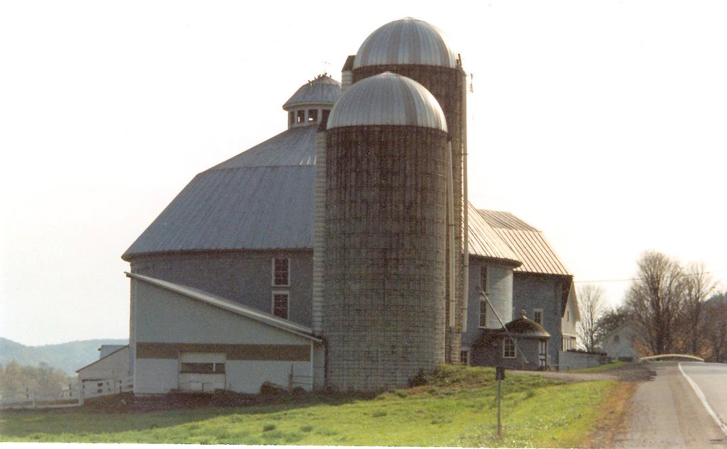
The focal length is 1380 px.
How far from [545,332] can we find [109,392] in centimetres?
2187

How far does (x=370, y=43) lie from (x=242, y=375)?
1516 centimetres

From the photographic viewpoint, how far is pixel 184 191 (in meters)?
68.5

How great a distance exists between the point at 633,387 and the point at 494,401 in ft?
15.3

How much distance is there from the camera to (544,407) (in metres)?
39.3

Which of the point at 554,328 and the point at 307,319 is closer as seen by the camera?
the point at 307,319

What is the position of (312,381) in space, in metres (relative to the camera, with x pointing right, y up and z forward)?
(-1.85, -5.74, 50.31)

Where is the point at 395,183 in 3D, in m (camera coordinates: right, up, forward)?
(1.18, 1.50, 50.38)

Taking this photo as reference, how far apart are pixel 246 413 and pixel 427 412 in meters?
6.12

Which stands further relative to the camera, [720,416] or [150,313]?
[150,313]

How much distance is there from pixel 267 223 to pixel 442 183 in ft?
41.3

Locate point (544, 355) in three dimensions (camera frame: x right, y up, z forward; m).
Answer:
(8.56, -6.17, 65.19)

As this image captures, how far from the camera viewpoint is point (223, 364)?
50562mm

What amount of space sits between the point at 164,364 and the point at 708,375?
64.6 ft

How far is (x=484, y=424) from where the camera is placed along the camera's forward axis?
37125 millimetres

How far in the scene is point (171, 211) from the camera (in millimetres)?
66562

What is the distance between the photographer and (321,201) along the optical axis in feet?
173

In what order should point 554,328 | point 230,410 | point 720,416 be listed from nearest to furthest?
1. point 720,416
2. point 230,410
3. point 554,328

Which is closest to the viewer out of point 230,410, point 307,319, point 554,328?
point 230,410

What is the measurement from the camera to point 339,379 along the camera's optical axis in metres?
50.1

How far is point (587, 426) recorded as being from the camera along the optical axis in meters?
34.5

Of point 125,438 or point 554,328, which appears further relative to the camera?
point 554,328

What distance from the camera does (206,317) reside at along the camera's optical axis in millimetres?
50781
